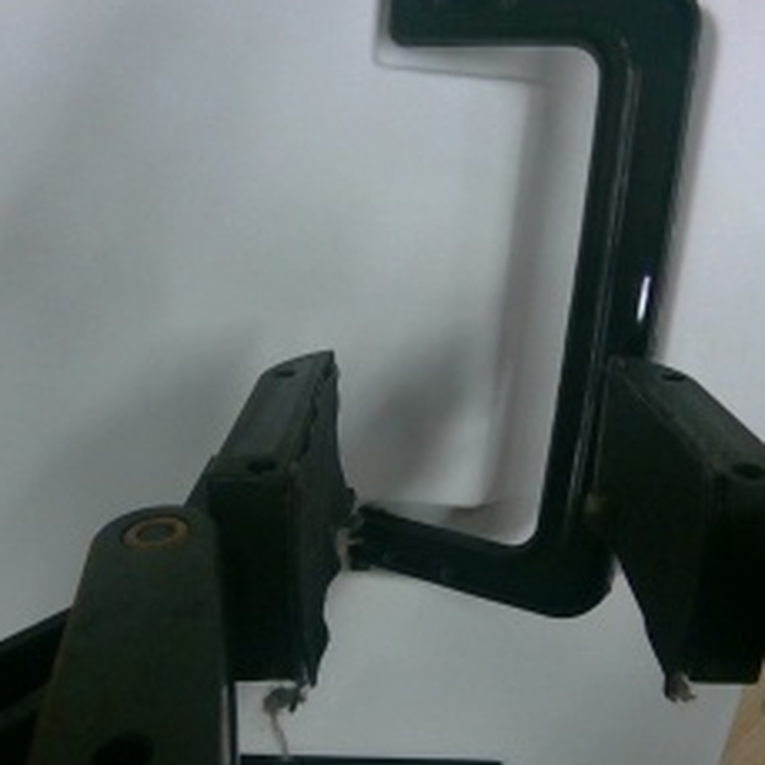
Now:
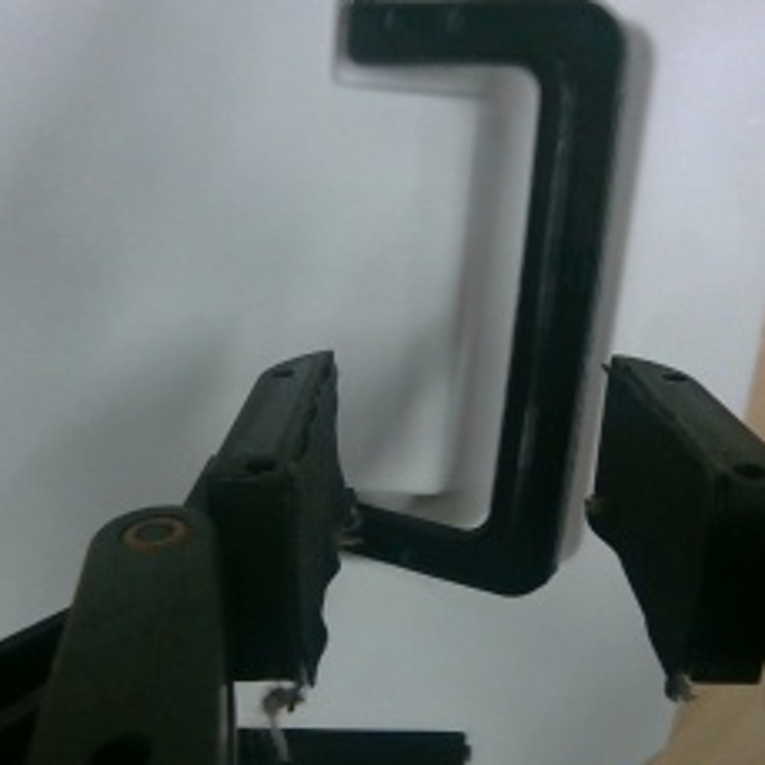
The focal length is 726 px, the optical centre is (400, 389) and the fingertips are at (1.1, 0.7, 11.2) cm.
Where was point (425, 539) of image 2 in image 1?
[465, 555]
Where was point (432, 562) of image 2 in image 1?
[471, 580]
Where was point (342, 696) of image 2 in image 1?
[371, 719]
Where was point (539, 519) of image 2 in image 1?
[594, 536]
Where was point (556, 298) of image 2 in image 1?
[614, 297]
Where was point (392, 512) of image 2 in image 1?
[429, 526]
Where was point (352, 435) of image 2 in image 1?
[376, 441]
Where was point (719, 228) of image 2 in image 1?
out of view
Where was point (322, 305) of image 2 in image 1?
[352, 310]
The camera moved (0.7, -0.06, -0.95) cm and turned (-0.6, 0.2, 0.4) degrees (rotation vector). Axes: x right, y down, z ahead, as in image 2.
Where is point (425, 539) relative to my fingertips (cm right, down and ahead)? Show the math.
In image 1: (465, 555)
Lens distortion: small
Without the rotation = (465, 555) rotated by (0.6, -0.2, -0.4) degrees = (463, 547)
Shift in x = 463 - 425 = 38 px
Pixels from centre = 463 - 400 = 63 px
Depth = (focal length * move right - pixels from centre * move ahead) / shift = (726 * 0.7 - 63 * (-0.95)) / 38 = (508.2 - (-59.85)) / 38 = 568.05 / 38 = 14.9 cm
Right of the camera = (x - centre x) * depth / focal length = (425 - 400) * 14.9 / 726 = 0.5 cm
Down from the camera = (y - centre y) * depth / focal length = (539 - 389) * 14.9 / 726 = 3.1 cm
From the fingertips = (right, down, depth) - fingertips = (0.5, 3.1, 14.9) - (1.1, 0.7, 11.2) = (-0.6, 2.4, 3.7) cm
Is that point where the fingertips would close? no
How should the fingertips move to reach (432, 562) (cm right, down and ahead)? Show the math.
In image 1: (471, 580)
Lens distortion: small
Without the rotation = (471, 580) rotated by (0.6, -0.2, -0.4) degrees = (470, 571)
Shift in x = 470 - 432 = 38 px
Pixels from centre = 470 - 400 = 70 px
Depth = (focal length * move right - pixels from centre * move ahead) / shift = (726 * 0.7 - 70 * (-0.95)) / 38 = (508.2 - (-66.5)) / 38 = 574.7 / 38 = 15.1 cm
Right of the camera = (x - centre x) * depth / focal length = (432 - 400) * 15.1 / 726 = 0.7 cm
Down from the camera = (y - centre y) * depth / focal length = (562 - 389) * 15.1 / 726 = 3.6 cm
From the fingertips = (right, down, depth) - fingertips = (0.7, 3.6, 15.1) - (1.1, 0.7, 11.2) = (-0.4, 2.9, 3.9) cm
Is that point where the fingertips would close? no
